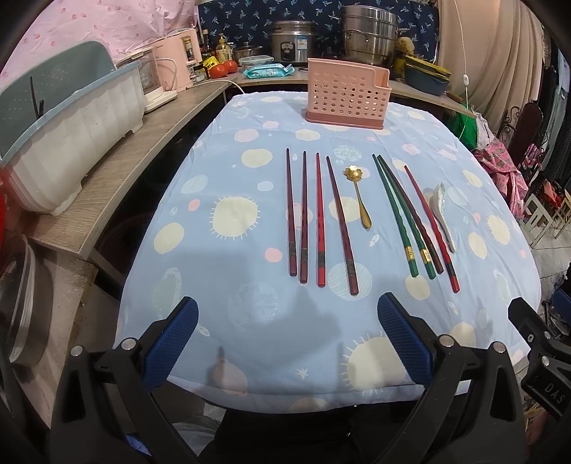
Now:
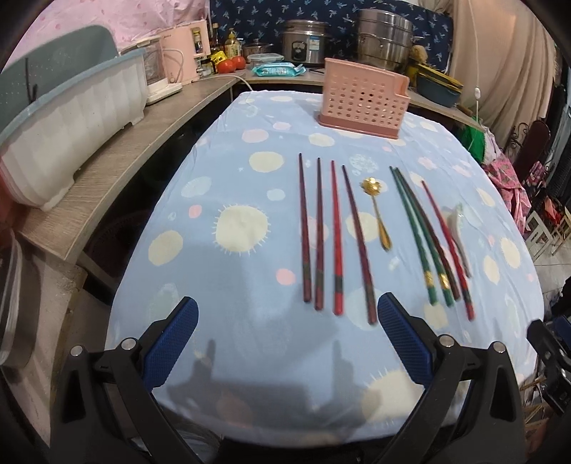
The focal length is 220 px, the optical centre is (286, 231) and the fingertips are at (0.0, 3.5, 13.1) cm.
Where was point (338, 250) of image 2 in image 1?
[321, 230]
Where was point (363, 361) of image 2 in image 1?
[347, 329]
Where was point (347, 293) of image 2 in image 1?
[329, 268]
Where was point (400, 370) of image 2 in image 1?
[382, 337]
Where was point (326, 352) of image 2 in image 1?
[311, 321]
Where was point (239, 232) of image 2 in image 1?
[232, 219]
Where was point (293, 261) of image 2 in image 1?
[280, 241]
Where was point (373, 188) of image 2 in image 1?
[355, 175]
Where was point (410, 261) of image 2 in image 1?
[390, 238]
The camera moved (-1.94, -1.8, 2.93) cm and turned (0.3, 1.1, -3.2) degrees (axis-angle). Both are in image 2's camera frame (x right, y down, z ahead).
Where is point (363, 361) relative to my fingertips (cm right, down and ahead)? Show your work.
Match in image 1: (347, 329)
Lens distortion: too large to triangulate
Depth by eye ≈ 16.0 cm
Right of the camera ≈ 6.8 cm
Down from the camera ≈ 11.5 cm
Offset = (right, down, depth) − fingertips = (6.8, 11.5, 16.0) − (0.0, 3.5, 13.1) = (6.8, 8.0, 2.9) cm
Would closing now pinch that exact spot? no
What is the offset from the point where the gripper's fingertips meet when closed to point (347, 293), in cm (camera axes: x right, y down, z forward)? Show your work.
Match in image 1: (329, 268)
Lens distortion: too large to triangulate
Depth by eye ≈ 20.2 cm
Right of the camera ≈ 6.0 cm
Down from the camera ≈ 6.1 cm
Offset = (right, down, depth) − fingertips = (6.0, 6.1, 20.2) − (0.0, 3.5, 13.1) = (6.0, 2.6, 7.1) cm
Would closing now pinch that exact spot? no
